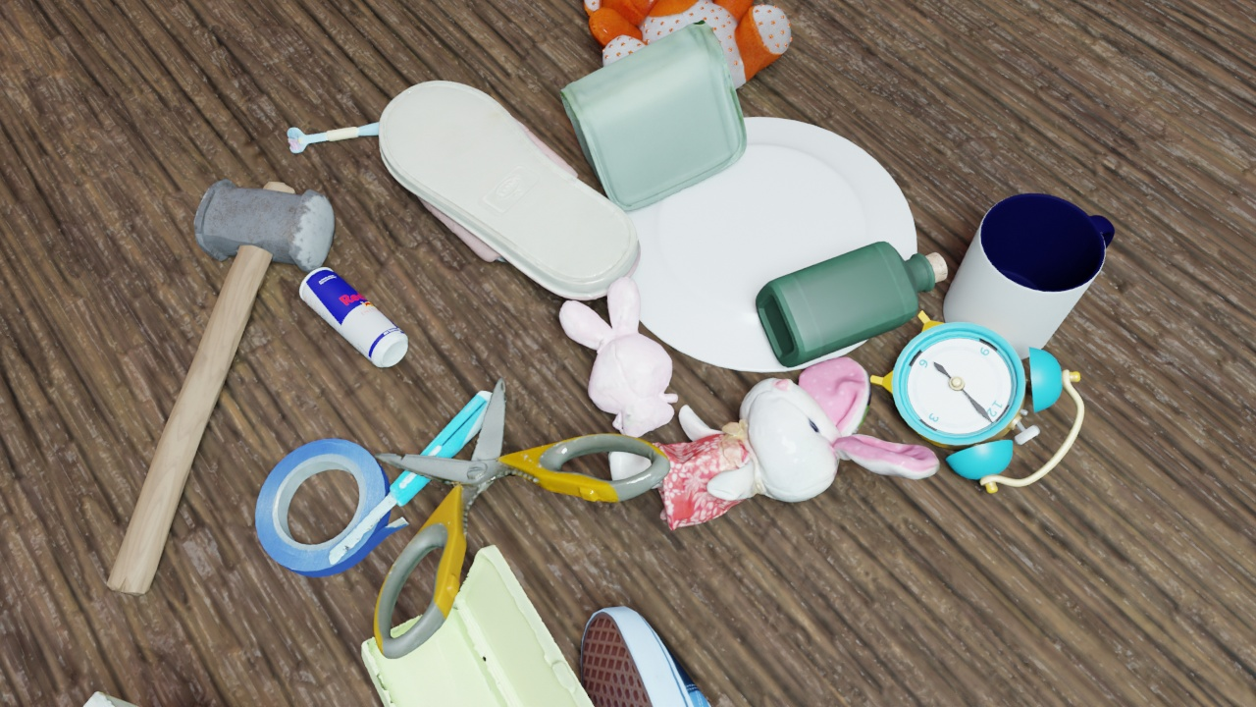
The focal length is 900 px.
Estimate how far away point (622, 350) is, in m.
0.616
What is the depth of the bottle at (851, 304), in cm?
63.6
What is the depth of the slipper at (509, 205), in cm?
71.8
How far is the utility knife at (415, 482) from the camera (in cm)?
62.0
